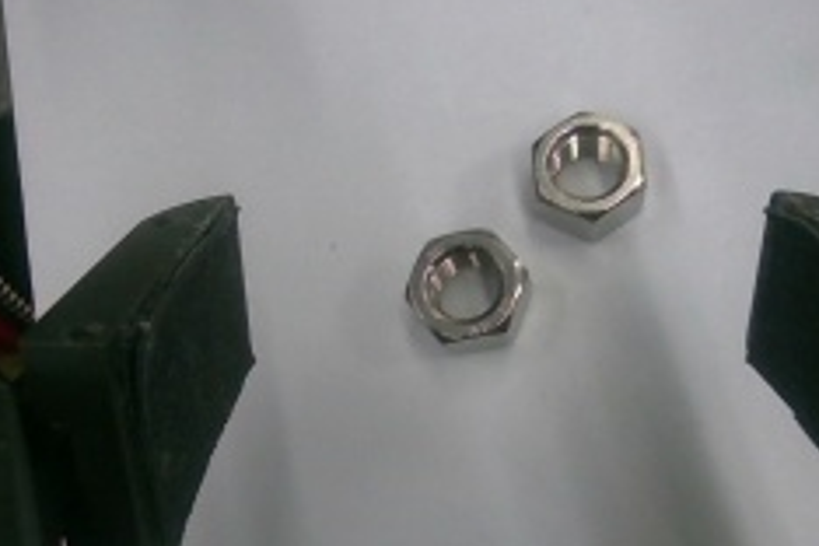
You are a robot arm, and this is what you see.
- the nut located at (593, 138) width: 2.1 cm.
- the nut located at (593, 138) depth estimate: 14.7 cm.
